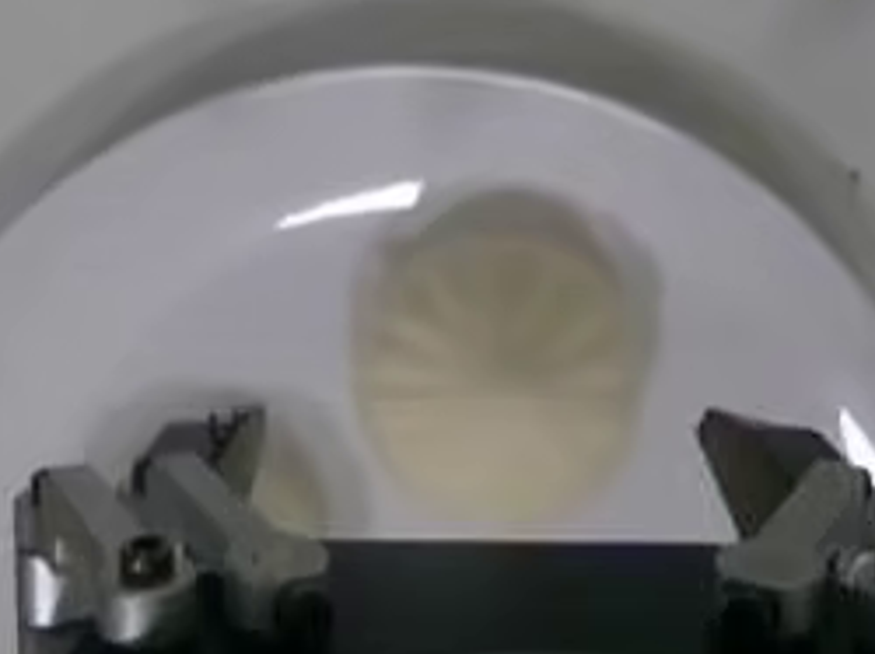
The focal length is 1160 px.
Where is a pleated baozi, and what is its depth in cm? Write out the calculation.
Position in the image: (502, 351)
Edge pixels: (502, 190), (502, 519)
Apparent span = 519 - 190 = 329 px
Physical span ≈ 9.6 cm
Distance = focal length * physical span / apparent span = 1160 * 9.6 / 329 = 33.8 cm
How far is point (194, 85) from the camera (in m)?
0.34
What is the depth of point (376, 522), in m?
0.34
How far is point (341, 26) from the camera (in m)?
0.34
